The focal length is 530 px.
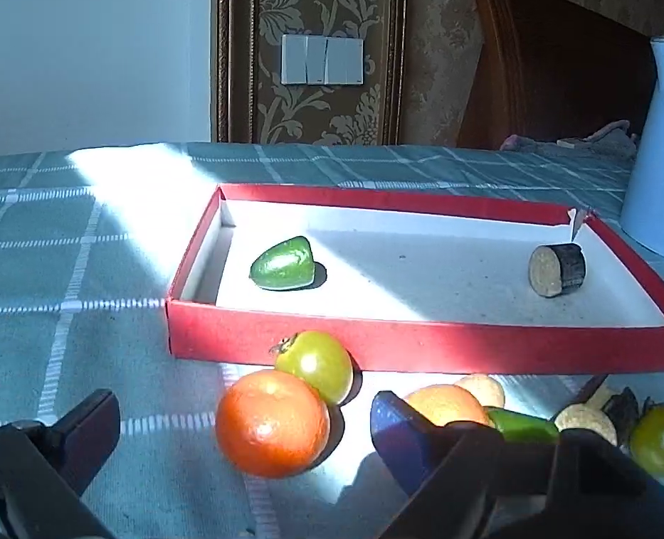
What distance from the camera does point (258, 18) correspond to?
31.97 inches

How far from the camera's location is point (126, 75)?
775mm

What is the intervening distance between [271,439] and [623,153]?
1492mm

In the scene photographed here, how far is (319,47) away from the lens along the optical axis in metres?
0.894

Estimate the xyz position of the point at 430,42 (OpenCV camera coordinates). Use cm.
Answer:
(23.4, -50.3, 110.1)

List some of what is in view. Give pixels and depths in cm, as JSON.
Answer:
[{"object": "dark eggplant slice", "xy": [556, 269], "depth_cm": 33.8}, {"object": "green tomato", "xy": [316, 365], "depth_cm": 22.4}, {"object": "shallow red tray", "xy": [431, 350], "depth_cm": 25.9}]

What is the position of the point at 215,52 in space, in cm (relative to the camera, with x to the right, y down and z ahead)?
(-17.9, -35.1, 78.9)

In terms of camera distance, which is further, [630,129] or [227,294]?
[630,129]

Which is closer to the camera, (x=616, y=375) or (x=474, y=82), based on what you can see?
(x=616, y=375)

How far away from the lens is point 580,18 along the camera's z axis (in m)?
1.300

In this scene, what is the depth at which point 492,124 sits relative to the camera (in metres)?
1.145

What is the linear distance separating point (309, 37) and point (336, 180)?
17.75 inches

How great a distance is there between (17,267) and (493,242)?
36.7cm

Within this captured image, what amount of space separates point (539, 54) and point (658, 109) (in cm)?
81.2

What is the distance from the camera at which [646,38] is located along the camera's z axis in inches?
66.03

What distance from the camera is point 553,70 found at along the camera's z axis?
120.7cm

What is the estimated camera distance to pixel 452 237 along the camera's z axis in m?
0.426

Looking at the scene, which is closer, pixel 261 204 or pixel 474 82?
pixel 261 204
